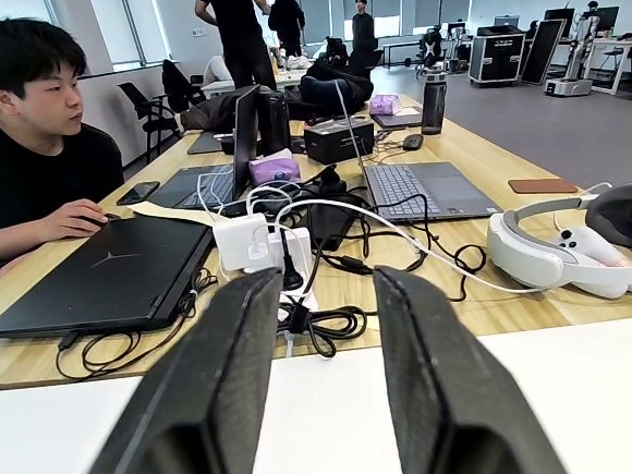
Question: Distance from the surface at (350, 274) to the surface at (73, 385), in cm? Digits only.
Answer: 38.0

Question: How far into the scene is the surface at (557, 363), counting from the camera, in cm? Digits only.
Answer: 33.9

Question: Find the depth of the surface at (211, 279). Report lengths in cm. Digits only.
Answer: 54.9

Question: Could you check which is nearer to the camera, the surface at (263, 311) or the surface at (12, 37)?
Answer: surface at (263, 311)

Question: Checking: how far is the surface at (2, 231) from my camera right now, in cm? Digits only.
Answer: 74.3

